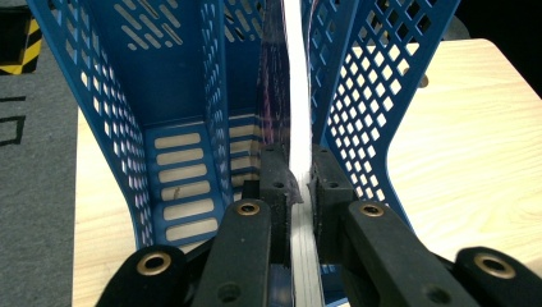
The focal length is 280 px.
Estimate the distance from the camera to the magazine at (x=297, y=96). Give it in centimeters. Digits only. -> 9.4
How far is pixel (x=160, y=41) from where the picture was taken in centimeters? Digits only. -> 25.9
Which has the larger distance to the camera, pixel (x=154, y=232) or pixel (x=299, y=62)? -> pixel (x=154, y=232)
